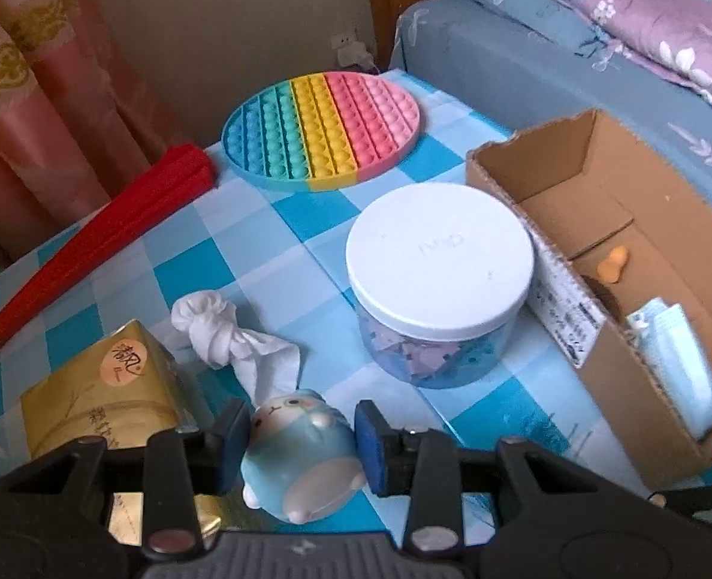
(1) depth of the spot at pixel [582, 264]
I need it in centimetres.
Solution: The depth is 29.2 centimetres.
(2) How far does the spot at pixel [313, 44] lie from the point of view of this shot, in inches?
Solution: Maybe 43.5 inches.
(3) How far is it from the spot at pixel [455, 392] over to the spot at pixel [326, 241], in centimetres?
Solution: Around 15.1 centimetres.
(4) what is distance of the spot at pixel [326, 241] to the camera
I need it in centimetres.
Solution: Its depth is about 33.8 centimetres.
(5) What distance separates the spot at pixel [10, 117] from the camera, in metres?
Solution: Roughly 0.327 metres.
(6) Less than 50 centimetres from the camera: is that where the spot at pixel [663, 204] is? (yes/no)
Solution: Yes
